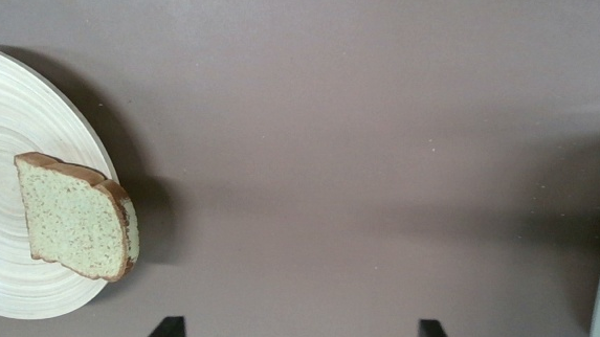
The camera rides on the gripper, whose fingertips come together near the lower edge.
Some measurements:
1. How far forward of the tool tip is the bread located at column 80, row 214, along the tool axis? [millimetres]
218
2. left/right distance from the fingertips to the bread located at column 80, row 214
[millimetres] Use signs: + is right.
-224
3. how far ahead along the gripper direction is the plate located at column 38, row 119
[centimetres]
24
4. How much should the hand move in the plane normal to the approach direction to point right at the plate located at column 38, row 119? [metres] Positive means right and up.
[-0.27, 0.09]
